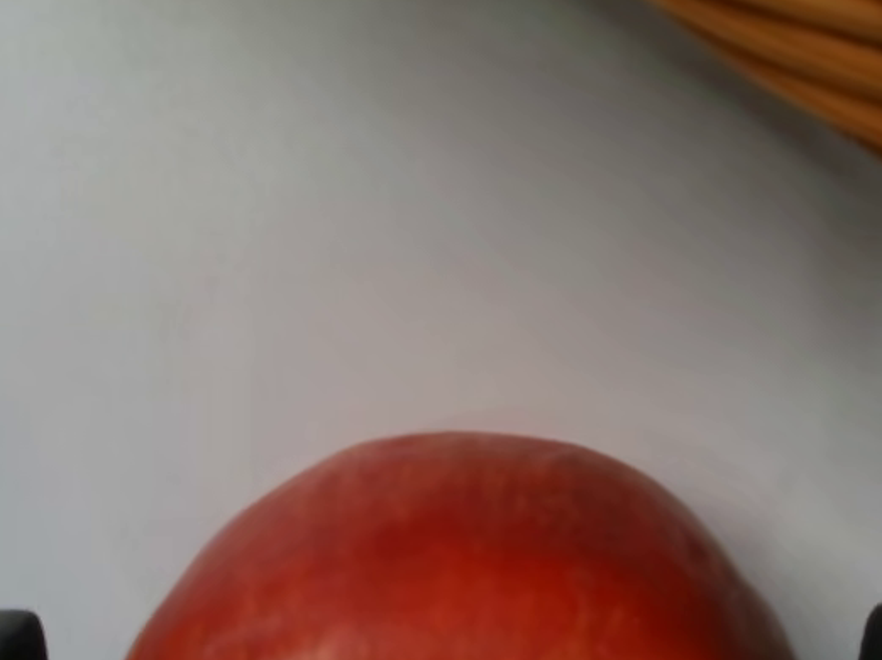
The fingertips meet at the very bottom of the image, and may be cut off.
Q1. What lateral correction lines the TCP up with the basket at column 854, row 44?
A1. 3.1 cm to the right

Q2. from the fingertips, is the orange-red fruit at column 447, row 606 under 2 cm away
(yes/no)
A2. No

